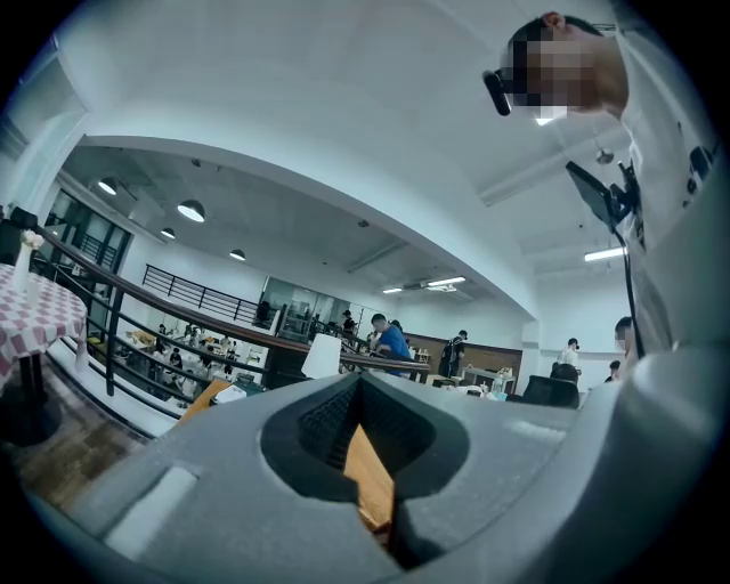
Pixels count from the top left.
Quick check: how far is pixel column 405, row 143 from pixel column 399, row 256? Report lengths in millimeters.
3212mm
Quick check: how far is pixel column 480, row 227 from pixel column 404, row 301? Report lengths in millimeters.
4621mm
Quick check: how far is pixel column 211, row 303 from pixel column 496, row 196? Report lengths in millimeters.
8165mm
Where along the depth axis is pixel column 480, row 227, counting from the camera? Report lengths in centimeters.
209.2cm
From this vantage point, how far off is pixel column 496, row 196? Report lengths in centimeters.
203.1cm
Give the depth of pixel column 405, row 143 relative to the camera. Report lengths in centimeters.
165.2cm
